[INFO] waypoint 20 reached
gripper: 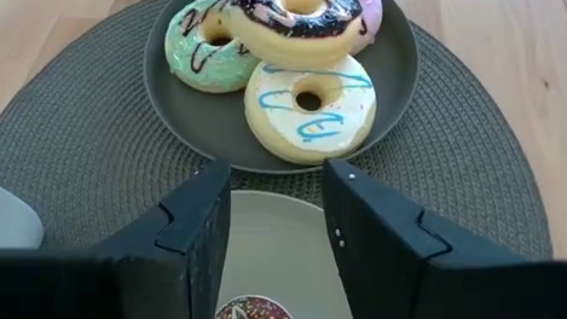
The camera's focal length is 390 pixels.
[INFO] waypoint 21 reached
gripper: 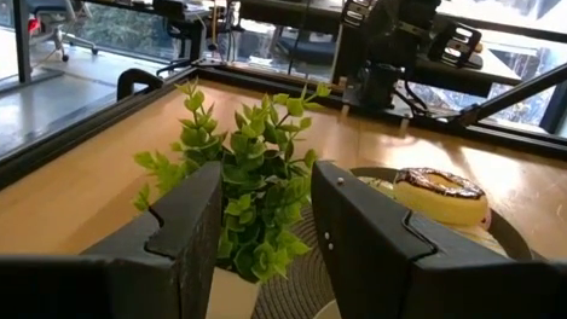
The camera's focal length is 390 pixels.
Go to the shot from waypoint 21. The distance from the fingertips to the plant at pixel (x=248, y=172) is 0.116 m.
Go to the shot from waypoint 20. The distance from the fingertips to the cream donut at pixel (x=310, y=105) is 0.156 m.
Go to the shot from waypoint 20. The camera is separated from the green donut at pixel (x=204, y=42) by 0.288 m.
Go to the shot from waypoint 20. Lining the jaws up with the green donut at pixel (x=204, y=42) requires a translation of 0.033 m to the left and 0.002 m up.
